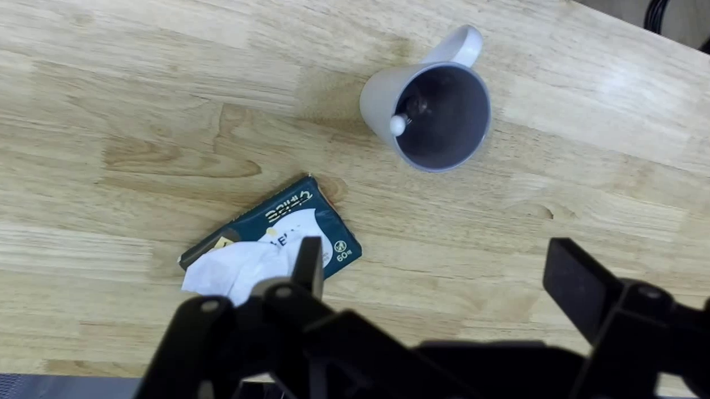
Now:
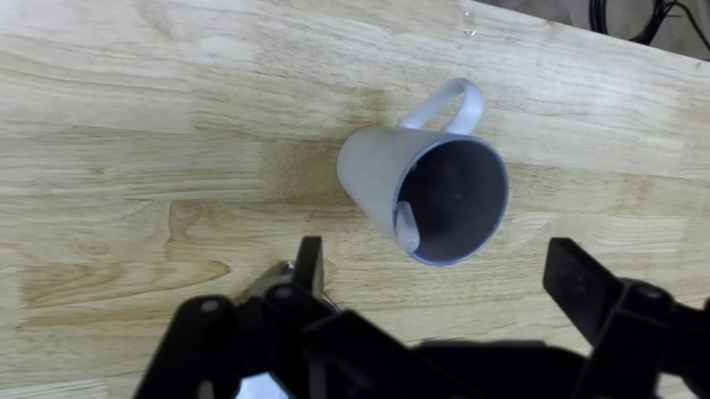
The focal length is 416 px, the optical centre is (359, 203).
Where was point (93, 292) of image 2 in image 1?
[154, 166]
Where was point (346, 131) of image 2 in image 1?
[371, 69]
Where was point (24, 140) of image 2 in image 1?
[124, 34]
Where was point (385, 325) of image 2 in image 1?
[384, 249]
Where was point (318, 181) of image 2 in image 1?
[342, 109]
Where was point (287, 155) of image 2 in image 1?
[320, 81]
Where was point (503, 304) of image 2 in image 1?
[493, 254]
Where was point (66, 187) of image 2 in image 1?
[148, 77]
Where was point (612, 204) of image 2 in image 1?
[610, 182]
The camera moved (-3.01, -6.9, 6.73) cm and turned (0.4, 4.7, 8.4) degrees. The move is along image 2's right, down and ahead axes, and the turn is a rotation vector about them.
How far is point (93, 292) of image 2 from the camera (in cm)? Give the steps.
In image 1: (154, 166)
Lens distortion: small
Corrected for the turn = (154, 166) rotated by (-0.4, -4.7, -8.4) degrees = (107, 202)
Disparity in y = 202 − 292 = -90 px
Pixels from centre = 202 − 203 = -1 px
Depth = (focal length × move down − pixels from centre × move ahead) ÷ disparity = (416 × (-6.9) − (-1) × 6.73) ÷ (-90) = (-2870.4 − (-6.73)) ÷ (-90) = -2863.67 ÷ (-90) = 31.8 cm
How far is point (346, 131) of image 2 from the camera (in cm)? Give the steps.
In image 1: (371, 69)
Lens distortion: small
Corrected for the turn = (371, 69) rotated by (-0.4, -4.7, -8.4) degrees = (317, 74)
Disparity in y = 74 − 131 = -57 px
Pixels from centre = 74 − 203 = -129 px
Depth = (focal length × move down − pixels from centre × move ahead) ÷ disparity = (416 × (-6.9) − (-129) × 6.73) ÷ (-57) = (-2870.4 − (-868.17)) ÷ (-57) = -2002.23 ÷ (-57) = 35.1 cm
